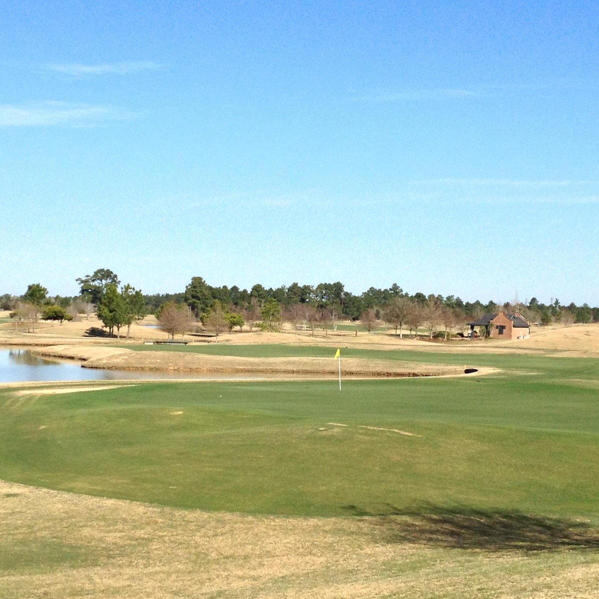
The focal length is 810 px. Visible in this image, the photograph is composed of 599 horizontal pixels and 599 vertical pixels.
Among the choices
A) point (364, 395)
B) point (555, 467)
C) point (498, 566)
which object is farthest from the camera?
point (364, 395)

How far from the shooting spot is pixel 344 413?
34.9 m

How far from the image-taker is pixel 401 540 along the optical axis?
16406 millimetres

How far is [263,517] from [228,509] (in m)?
1.19

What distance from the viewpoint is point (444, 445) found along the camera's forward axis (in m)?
25.9

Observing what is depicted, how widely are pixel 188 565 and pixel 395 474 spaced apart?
30.8ft

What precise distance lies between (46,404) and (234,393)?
10.5 metres

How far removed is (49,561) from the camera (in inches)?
575

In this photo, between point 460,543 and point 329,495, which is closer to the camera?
point 460,543

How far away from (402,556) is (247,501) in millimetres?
5683

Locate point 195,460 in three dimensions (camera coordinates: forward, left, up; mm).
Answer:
(23938, 3067, -4767)

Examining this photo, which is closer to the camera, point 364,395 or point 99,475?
point 99,475

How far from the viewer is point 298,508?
62.6ft

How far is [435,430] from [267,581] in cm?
1531

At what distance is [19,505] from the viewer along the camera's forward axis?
741 inches

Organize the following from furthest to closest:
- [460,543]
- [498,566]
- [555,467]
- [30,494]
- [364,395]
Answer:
1. [364,395]
2. [555,467]
3. [30,494]
4. [460,543]
5. [498,566]

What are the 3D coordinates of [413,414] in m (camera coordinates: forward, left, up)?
(34.78, -4.91, -4.95)

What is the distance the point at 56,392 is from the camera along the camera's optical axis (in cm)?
4294

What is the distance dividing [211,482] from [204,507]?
2.41 meters

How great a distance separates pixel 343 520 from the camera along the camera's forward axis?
18.1 m

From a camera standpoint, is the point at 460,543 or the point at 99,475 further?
the point at 99,475

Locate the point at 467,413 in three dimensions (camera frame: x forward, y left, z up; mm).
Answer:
(36125, -7506, -5075)

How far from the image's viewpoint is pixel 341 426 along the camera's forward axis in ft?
91.9
